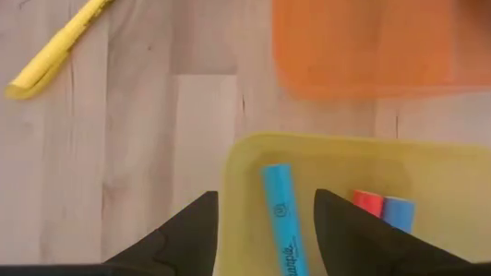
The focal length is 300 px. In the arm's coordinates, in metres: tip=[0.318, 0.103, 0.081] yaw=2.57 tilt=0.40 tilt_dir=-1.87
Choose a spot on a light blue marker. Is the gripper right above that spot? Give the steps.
Light blue marker: pixel (281, 234)
Where the gripper would land: (271, 187)
Gap right in the picture ≈ 0.006 m
Gap up in the picture ≈ -0.027 m
Picture right, in the arm's axes = (cos(yaw), sin(yaw)) = (cos(2.57), sin(2.57)) = (-0.841, 0.541)
Picture up, in the arm's axes = (-sin(yaw), cos(yaw)) = (-0.541, -0.841)
Move = gap right * picture right + gap up * picture up = 0.006 * (-0.841, 0.541) + (-0.027) * (-0.541, -0.841) = (0.010, 0.026) m
New position = tip + move = (0.318, 0.103) + (0.010, 0.026) = (0.328, 0.129) m
Length of the move = sqrt(0.010^2 + 0.026^2) = 0.028 m
Lined up (within 0.02 m)? 0.028 >= 0.02, so no
